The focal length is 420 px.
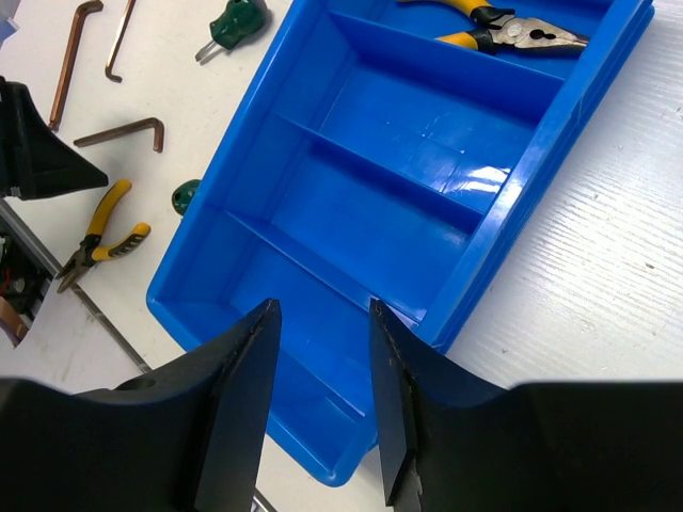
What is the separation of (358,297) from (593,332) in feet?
0.479

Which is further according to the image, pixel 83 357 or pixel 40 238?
pixel 40 238

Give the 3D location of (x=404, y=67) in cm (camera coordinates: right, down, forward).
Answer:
(4.8, -14.8, 31.6)

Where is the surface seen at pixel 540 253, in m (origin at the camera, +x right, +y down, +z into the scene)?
(0.128, -0.006, 0.267)

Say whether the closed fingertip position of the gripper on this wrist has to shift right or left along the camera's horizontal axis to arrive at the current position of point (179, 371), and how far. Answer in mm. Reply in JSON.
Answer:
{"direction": "left", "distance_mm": 26}

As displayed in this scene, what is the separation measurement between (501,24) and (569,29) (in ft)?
0.143

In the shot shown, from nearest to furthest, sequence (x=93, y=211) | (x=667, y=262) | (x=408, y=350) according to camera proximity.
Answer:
1. (x=408, y=350)
2. (x=667, y=262)
3. (x=93, y=211)

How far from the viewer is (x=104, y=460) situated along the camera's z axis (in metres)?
0.046

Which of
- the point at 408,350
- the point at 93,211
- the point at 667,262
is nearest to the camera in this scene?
the point at 408,350

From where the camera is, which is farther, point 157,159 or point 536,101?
point 157,159

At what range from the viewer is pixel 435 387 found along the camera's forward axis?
0.075 m

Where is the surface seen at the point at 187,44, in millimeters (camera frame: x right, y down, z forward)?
(-171, -242, 458)

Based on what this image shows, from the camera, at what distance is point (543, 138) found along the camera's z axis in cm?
20.0

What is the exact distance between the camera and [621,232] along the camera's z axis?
24.9 centimetres

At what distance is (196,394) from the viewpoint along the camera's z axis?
6.8 cm

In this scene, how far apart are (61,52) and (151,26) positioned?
190mm

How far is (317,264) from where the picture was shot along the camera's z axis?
0.315m

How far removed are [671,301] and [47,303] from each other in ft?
2.038

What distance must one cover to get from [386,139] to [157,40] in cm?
33.9

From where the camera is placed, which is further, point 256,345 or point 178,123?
point 178,123

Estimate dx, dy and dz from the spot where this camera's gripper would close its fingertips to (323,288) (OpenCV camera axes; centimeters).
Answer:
(-0.8, 0.4, 18.5)

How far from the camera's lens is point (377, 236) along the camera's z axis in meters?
0.320

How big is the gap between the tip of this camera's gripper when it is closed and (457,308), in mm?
95

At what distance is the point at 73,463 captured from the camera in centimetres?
4.1

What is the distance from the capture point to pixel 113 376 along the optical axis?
1.450 feet

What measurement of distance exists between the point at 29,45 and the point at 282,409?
0.708 metres

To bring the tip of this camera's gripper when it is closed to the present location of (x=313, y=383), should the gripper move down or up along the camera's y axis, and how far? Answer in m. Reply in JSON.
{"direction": "down", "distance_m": 0.075}
